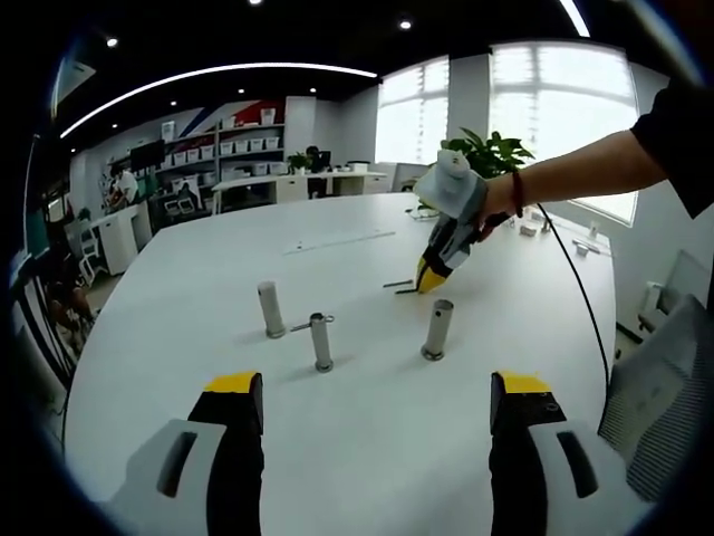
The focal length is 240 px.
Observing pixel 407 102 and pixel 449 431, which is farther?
pixel 407 102

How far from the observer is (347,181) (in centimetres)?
347.3

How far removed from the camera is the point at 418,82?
2.770m

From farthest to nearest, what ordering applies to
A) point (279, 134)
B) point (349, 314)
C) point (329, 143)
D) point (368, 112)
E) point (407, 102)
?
point (329, 143), point (279, 134), point (368, 112), point (407, 102), point (349, 314)

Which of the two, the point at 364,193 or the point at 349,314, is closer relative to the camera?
the point at 349,314

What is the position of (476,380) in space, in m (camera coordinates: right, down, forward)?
(0.107, 0.111, 0.205)

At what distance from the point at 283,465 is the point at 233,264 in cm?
39.8

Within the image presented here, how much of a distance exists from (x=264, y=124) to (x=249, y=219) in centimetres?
482.1

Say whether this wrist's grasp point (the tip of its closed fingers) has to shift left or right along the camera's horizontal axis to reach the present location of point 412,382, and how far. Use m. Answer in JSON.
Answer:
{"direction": "right", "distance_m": 0.035}

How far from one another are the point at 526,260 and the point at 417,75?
3.822m

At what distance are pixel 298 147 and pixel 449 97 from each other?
3.567m

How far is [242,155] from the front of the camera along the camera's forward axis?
13.286 feet

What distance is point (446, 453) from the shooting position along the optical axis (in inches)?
5.39

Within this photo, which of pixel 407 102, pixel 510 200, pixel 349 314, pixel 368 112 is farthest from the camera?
pixel 368 112

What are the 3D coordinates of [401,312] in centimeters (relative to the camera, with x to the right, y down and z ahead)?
(3.9, 5.4, 30.9)

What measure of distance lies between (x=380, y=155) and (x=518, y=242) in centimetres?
397.0

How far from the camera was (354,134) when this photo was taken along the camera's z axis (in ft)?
14.917

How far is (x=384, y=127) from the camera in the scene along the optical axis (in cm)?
375.5

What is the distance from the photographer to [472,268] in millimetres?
444

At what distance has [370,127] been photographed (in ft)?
13.187

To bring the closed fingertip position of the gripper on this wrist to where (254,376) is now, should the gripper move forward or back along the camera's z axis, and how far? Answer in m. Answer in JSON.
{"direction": "back", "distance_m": 0.019}

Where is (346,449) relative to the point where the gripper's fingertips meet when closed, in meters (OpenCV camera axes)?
(-0.023, 0.078, 0.027)

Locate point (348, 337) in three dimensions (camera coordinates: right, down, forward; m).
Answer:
(-0.026, 0.076, 0.261)

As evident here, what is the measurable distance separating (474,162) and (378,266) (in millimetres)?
575

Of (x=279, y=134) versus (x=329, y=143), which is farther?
(x=329, y=143)

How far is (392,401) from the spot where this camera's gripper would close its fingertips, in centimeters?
9.2

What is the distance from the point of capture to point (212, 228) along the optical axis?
654mm
